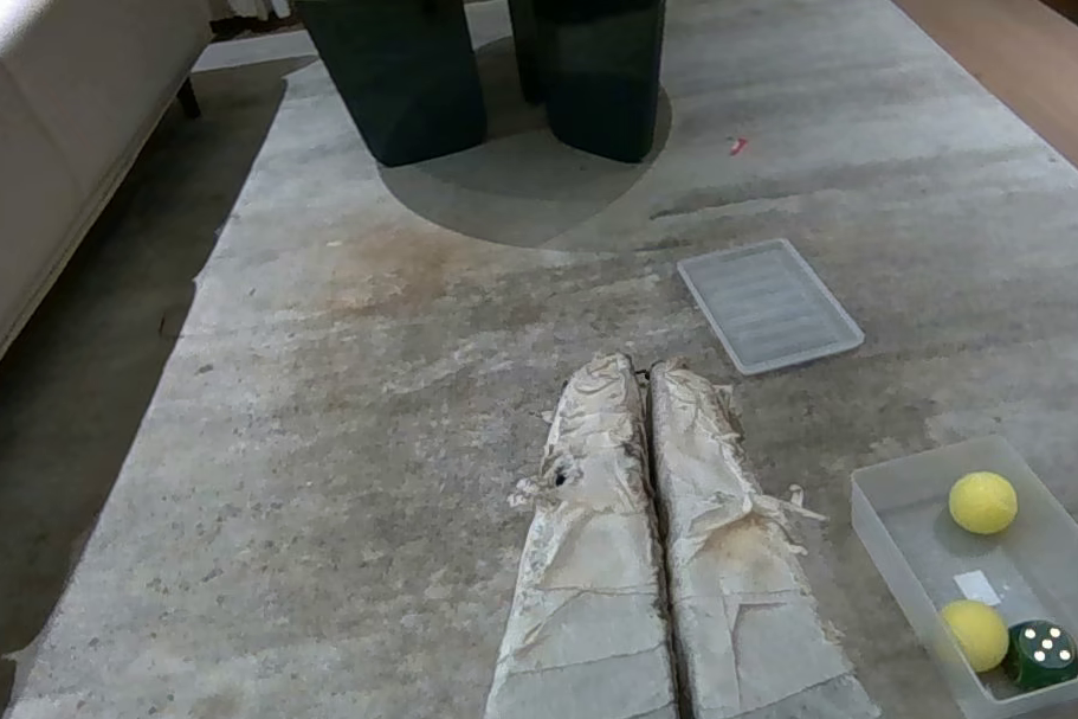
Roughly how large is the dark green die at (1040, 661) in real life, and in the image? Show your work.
True size ≈ 5.8 cm
Edge pixels: (1029, 621), (1048, 687)
Size in the image = √((1048 − 1029)² + (687 − 621)²) = 69 px
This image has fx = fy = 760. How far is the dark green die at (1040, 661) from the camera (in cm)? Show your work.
Distance = focal length × true size / size in the image = 760 × 5.8 / 69 = 63.9 cm
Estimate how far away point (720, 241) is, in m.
1.242
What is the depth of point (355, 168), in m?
1.566
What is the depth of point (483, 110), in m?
1.528
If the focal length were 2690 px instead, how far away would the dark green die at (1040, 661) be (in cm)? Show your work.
Distance = focal length × true size / size in the image = 2690 × 5.8 / 69 = 226.1 cm
